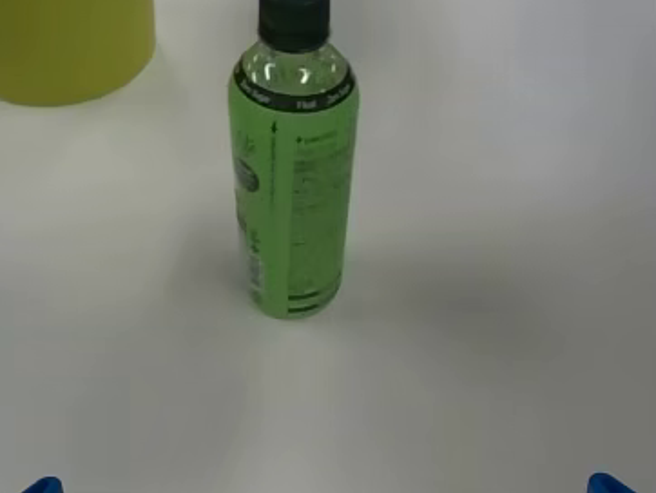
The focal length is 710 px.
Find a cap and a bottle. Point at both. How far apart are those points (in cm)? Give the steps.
Cap: at (289, 9), depth ~ 29.1 cm
Bottle: at (292, 111), depth ~ 31.6 cm
Gap across the image ~ 3.5 cm
Depth gap = 31.6 - 29.1 = 2.5 cm
Distance = sqrt(gap across the image**2 + depth gap**2) = sqrt(3.5**2 + 2.5**2) = 4.3 cm
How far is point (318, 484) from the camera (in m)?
0.381
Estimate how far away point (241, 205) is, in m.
0.380
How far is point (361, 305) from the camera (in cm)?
45.3
